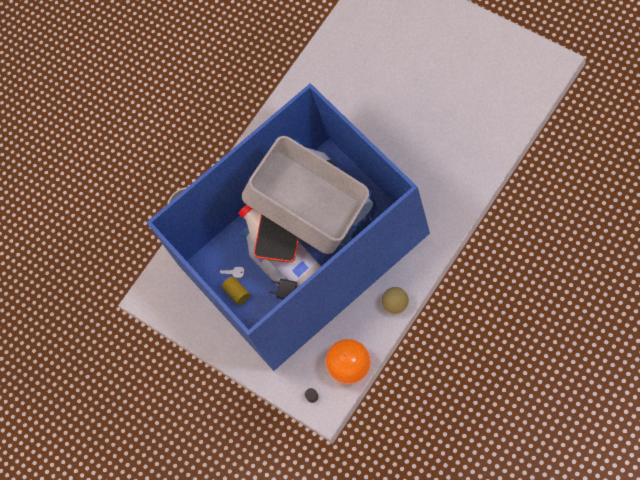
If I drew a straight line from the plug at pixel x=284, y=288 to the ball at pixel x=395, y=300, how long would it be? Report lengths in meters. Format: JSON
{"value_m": 0.21}

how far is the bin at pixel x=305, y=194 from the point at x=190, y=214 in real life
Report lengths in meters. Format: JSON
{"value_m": 0.24}

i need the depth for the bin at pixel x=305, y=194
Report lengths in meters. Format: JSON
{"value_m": 2.56}

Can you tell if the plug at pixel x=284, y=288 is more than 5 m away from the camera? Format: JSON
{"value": false}

